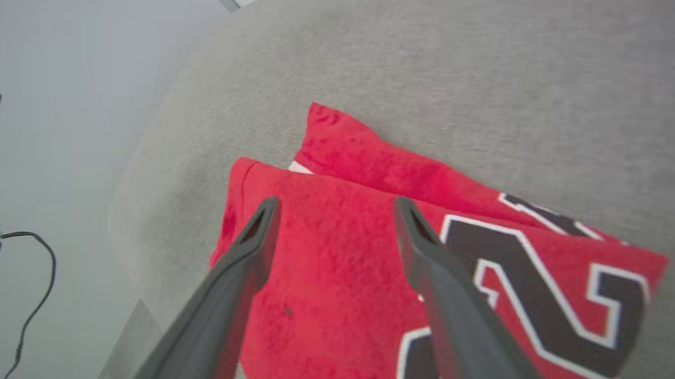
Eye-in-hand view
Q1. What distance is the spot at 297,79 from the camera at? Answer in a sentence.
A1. From where the picture was taken, the spot at 297,79 is about 0.282 m away.

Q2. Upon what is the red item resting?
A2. The red item is resting on a grey, fabric-covered surface.

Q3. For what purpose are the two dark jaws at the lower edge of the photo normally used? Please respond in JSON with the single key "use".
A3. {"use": "gripping and holding objects"}

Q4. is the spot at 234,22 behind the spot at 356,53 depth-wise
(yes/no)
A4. yes

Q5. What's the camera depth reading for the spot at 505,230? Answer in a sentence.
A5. The depth of the spot at 505,230 is 0.135 m.

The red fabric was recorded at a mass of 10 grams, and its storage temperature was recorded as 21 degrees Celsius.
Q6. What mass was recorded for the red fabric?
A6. The recorded mass of the red fabric was 10 grams.

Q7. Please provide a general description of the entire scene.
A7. A piece of red fabric with black and white markings lies folded on a grey, fabric-like surface. Two dark gripper jaws extend over it from the lower edge of the view. A pale grey area with a thin dark cord is visible on the left.

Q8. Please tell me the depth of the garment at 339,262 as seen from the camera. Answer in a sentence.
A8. The garment at 339,262 is at a depth of 0.164 m.

